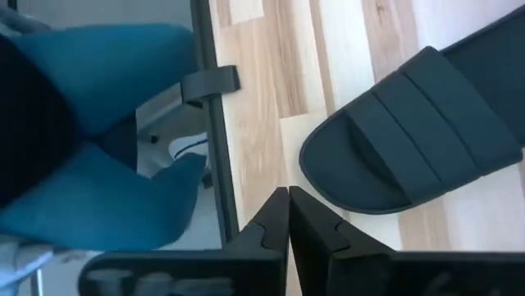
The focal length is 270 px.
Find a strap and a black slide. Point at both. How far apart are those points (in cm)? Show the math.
Strap: pixel (493, 147), depth ≈ 15.5 cm
Black slide: pixel (427, 134), depth ≈ 16.6 cm
Offset across the image ≈ 3.3 cm
Depth offset = 16.6 − 15.5 = 1.1 cm
Total distance = √(offset across the image² + depth offset²) = √(3.3² + 1.1²) = 3.5 cm
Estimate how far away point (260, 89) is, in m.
0.256
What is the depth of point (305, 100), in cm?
24.4
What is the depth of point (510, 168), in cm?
20.1
